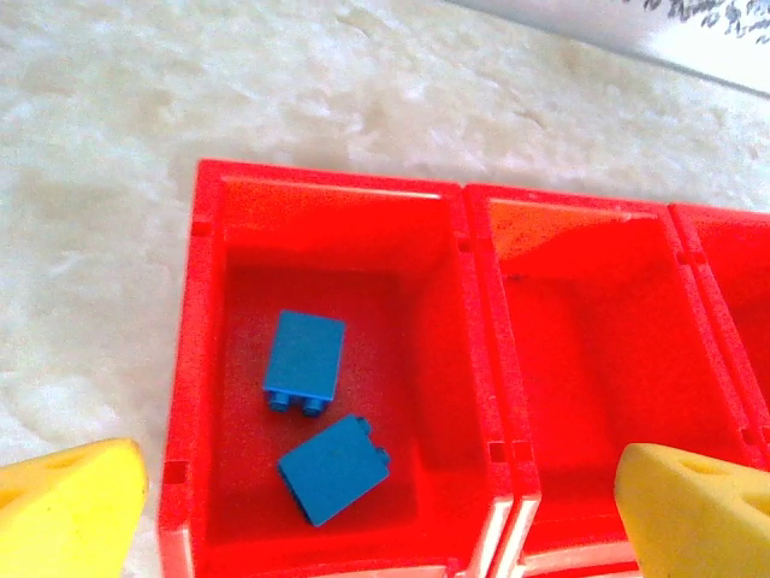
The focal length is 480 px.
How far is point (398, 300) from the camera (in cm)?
27.8
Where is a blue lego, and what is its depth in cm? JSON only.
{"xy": [338, 464], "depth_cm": 20.6}
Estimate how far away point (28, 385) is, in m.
0.22
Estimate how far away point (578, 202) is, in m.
0.24
